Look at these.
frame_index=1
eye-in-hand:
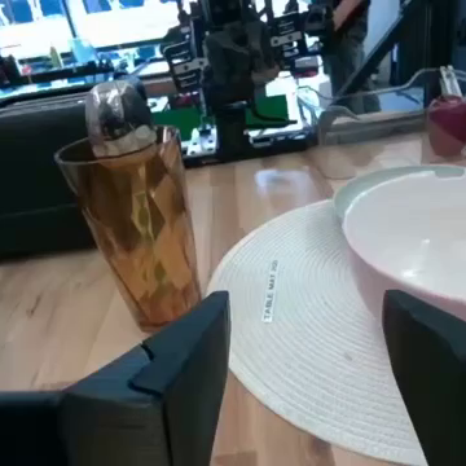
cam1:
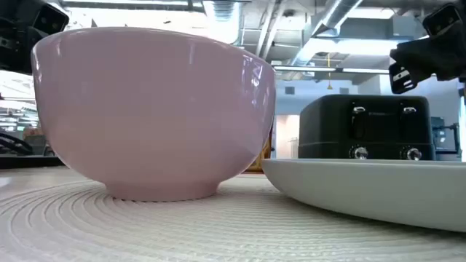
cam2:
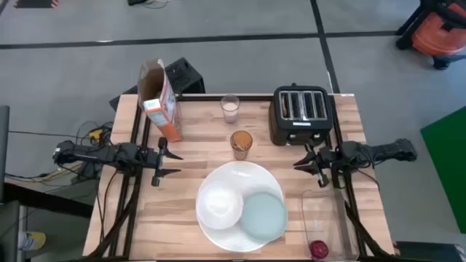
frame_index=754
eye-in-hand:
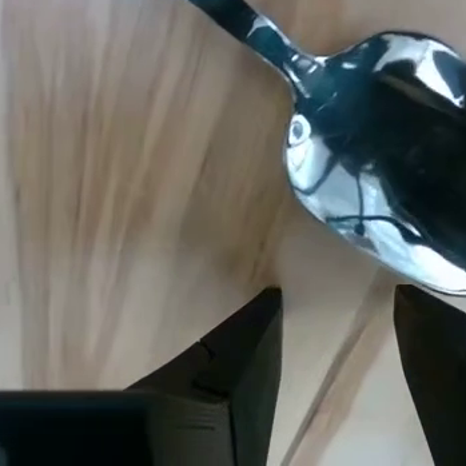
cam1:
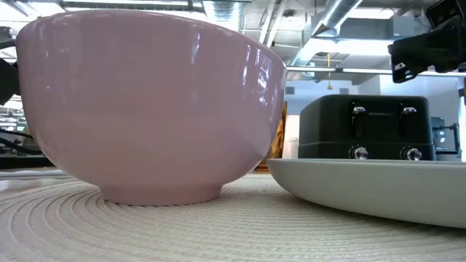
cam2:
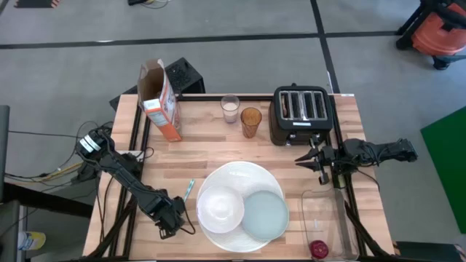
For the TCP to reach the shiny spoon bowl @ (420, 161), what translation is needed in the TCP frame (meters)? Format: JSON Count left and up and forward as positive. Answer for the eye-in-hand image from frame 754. {"left_m": -0.015, "up_m": 0.038, "forward_m": -0.008}
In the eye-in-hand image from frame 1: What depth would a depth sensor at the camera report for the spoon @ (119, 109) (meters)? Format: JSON {"answer_m": 0.276}
